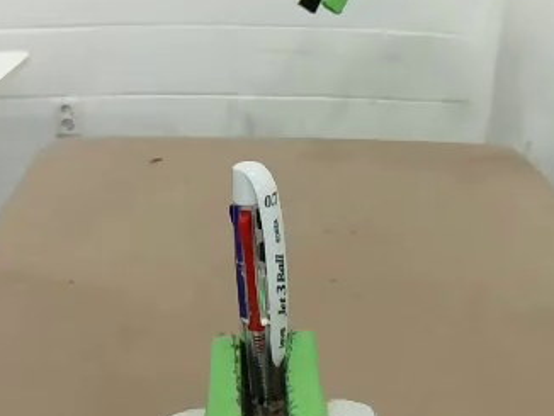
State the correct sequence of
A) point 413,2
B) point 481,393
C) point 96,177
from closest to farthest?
point 481,393, point 96,177, point 413,2

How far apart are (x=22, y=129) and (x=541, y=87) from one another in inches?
61.03

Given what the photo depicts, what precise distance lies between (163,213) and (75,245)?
3.66 inches

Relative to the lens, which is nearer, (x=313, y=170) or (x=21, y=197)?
(x=21, y=197)

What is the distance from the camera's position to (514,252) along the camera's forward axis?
1.749 feet

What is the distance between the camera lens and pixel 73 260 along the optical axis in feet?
1.595

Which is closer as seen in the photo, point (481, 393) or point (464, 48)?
point (481, 393)

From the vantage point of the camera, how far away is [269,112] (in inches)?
68.10

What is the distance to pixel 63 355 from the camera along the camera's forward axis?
15.24 inches

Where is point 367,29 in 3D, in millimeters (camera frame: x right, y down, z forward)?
(253, -487, 1629)

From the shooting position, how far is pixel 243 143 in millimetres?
713

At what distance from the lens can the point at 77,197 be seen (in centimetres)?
57.7

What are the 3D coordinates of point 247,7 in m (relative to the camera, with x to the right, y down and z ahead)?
(-0.075, -0.533, 1.580)

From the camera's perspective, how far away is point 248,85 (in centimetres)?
168.5

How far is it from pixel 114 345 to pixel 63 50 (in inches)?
54.47

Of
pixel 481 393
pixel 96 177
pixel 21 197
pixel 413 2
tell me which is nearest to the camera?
pixel 481 393

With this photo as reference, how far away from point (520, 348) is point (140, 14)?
1.411m

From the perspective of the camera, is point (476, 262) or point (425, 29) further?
point (425, 29)

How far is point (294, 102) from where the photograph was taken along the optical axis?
1.719 meters

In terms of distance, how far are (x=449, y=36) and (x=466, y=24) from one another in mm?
61

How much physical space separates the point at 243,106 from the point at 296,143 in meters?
1.020

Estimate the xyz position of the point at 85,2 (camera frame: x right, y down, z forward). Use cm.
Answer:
(-50.7, -55.2, 153.2)

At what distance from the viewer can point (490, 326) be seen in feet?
1.446
